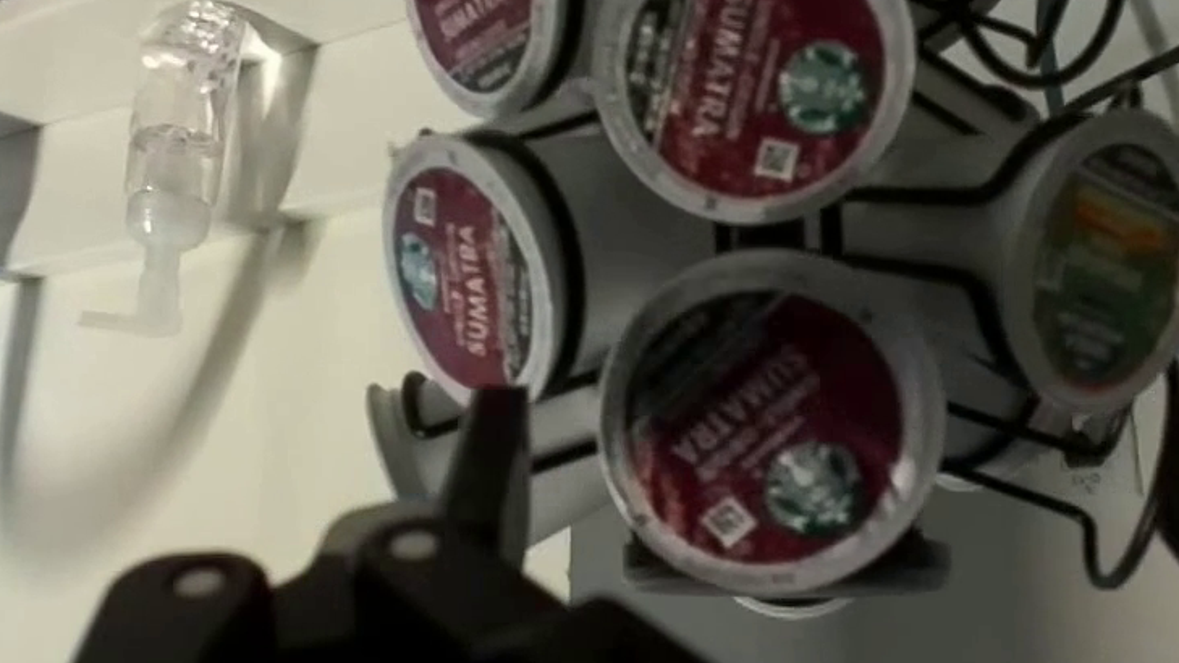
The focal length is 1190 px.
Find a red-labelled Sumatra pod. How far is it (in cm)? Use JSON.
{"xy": [777, 435], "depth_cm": 16.8}
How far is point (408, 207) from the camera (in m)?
0.209
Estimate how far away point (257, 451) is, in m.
0.676
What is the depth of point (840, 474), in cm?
16.8
